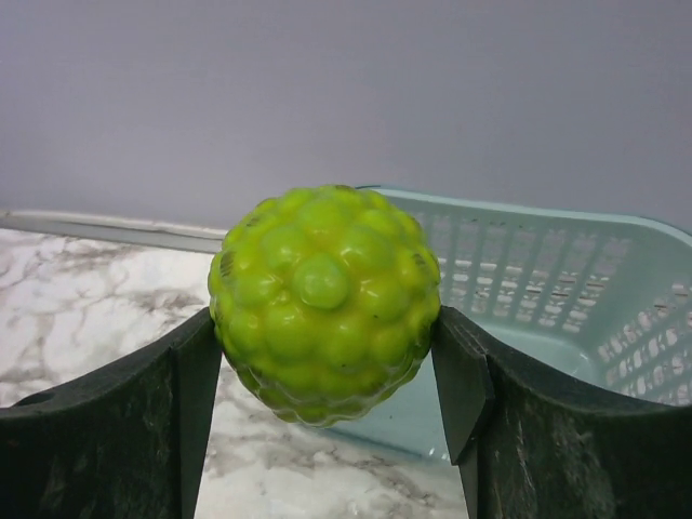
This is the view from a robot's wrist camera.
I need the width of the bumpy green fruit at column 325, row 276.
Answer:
roughly 7 centimeters
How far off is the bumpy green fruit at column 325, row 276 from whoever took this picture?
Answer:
roughly 11 centimeters
